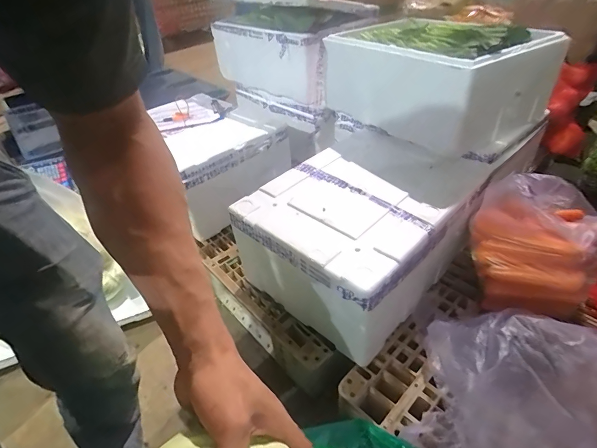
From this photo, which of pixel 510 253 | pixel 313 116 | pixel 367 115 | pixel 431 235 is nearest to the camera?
pixel 431 235

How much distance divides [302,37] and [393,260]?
0.85 metres

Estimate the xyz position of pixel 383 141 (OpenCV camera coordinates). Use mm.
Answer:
(261, -252, 1075)

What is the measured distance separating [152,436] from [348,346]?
0.52m

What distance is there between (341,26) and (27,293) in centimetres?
126.9

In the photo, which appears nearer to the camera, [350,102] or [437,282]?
[437,282]

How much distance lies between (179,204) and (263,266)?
533 mm

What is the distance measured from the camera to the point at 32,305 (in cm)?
46.0

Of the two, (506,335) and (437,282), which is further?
(437,282)

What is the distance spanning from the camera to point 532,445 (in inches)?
23.82

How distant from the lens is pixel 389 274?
2.106 feet

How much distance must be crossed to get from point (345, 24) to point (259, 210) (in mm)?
878

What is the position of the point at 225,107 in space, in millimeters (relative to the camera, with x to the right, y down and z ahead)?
(-276, -439, 1326)

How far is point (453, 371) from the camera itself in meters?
0.65

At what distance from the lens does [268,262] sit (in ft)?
2.74

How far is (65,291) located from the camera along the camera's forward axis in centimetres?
46.5

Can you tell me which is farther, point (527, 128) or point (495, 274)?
point (527, 128)

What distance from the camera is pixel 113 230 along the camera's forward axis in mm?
334

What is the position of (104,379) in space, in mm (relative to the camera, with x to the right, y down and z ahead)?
(-289, 231, 521)

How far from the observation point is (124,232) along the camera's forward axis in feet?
1.08

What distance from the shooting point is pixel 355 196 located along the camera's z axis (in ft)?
2.76

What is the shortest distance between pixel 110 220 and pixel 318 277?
0.44 metres

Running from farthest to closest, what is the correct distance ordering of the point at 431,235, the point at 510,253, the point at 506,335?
the point at 510,253
the point at 431,235
the point at 506,335
